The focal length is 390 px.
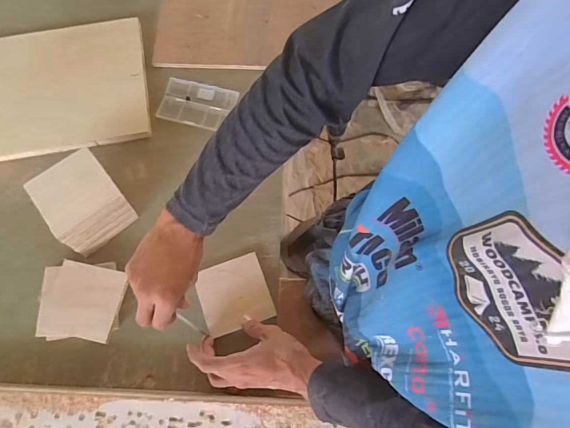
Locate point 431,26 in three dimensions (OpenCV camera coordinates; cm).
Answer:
(10.4, -13.3, 28.1)

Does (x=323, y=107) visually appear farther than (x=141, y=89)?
No

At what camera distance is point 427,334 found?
37.4cm

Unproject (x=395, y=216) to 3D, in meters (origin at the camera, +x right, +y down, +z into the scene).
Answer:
(0.110, 0.003, 0.390)

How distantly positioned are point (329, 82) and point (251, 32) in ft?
1.45

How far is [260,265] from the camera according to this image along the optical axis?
1.925ft

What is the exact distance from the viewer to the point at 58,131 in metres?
0.65

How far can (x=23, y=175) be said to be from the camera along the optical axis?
2.050ft

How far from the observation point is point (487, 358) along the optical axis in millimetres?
315

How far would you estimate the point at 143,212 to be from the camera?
614 mm

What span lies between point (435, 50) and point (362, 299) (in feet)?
0.89

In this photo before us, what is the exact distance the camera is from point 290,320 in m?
0.56

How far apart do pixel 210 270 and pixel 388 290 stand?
0.28m

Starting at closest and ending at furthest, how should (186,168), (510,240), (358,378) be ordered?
(510,240) < (358,378) < (186,168)

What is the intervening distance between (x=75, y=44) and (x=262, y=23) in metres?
0.34

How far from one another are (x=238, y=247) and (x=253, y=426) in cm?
24.9

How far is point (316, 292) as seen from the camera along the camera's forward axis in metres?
0.55

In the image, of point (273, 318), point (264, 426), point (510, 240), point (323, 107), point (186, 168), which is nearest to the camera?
point (510, 240)

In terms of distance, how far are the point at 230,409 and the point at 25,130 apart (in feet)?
1.84

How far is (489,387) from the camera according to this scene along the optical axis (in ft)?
1.04

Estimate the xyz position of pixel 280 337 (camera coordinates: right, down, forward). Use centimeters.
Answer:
(-0.6, 15.8, 49.1)

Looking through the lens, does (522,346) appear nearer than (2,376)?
Yes

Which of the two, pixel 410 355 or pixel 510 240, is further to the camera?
pixel 410 355
